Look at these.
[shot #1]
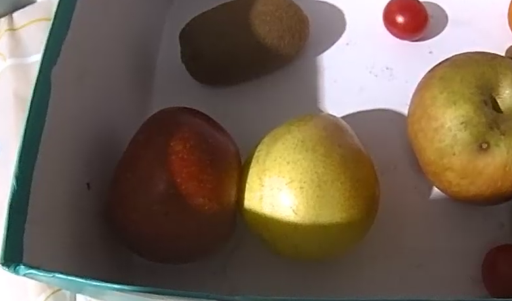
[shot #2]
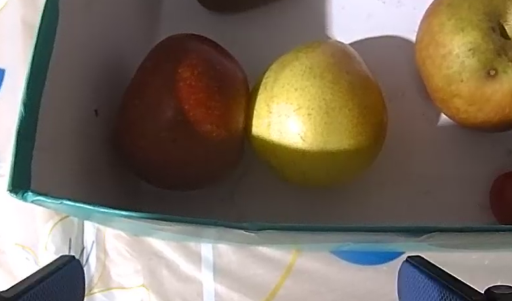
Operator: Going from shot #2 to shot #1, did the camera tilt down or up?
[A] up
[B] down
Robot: A
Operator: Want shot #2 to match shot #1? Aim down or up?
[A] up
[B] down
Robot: A
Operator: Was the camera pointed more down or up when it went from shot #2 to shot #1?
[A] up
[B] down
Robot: A
